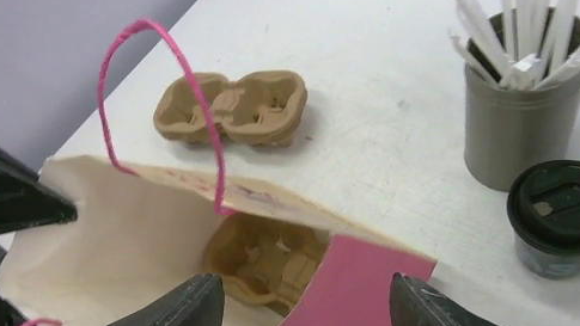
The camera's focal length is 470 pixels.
the grey straw holder @ 518,130 distance (gripper tips) - 34.3 centimetres
the paper bag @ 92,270 distance (gripper tips) - 27.9 centimetres
